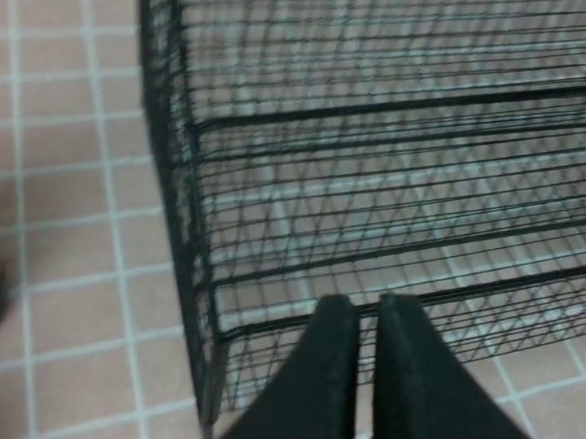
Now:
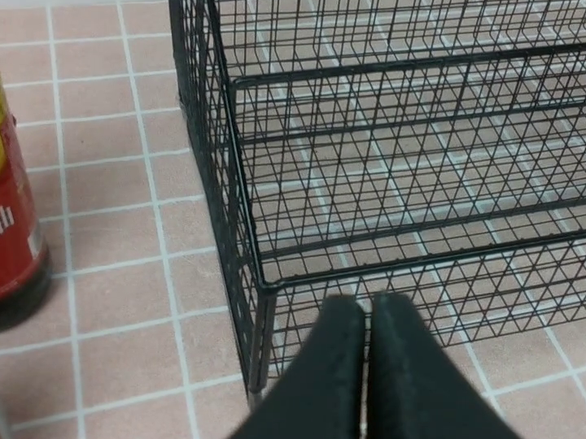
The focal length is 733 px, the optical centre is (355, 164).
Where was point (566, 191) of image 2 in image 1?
[519, 216]
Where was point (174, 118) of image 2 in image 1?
[137, 123]
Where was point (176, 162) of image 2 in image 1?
[136, 171]
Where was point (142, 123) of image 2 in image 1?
[103, 128]
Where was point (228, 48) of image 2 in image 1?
[193, 51]
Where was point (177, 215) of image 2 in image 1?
[135, 228]
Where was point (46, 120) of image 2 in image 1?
[4, 121]
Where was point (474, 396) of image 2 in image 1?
on the gripper
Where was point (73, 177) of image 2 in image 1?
[30, 185]
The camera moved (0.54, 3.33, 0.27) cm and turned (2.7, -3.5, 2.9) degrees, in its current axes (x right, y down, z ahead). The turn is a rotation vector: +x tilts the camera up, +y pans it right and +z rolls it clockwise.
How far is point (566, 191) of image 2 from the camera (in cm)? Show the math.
Same point in image 1: (519, 216)
Lens distortion: small
Without the rotation = (519, 216) rotated by (-2.7, 3.5, -2.9) degrees = (571, 242)
Shift in y = 242 - 191 = 51 px
Pixels from centre = 242 - 164 = 78 px
Depth = (focal length · move down - pixels from centre · move ahead) / shift = (733 · 3.33 - 78 · 0.27) / 51 = (2440.89 - 21.06) / 51 = 2419.83 / 51 = 47.4 cm
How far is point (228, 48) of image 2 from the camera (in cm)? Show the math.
Same point in image 1: (193, 51)
Lens distortion: small
Without the rotation = (193, 51) rotated by (-2.7, 3.5, -2.9) degrees = (236, 94)
Shift in y = 94 - 48 = 46 px
Pixels from centre = 94 - 164 = -70 px
Depth = (focal length · move down - pixels from centre · move ahead) / shift = (733 · 3.33 - (-70) · 0.27) / 46 = (2440.89 - (-18.9)) / 46 = 2459.79 / 46 = 53.5 cm
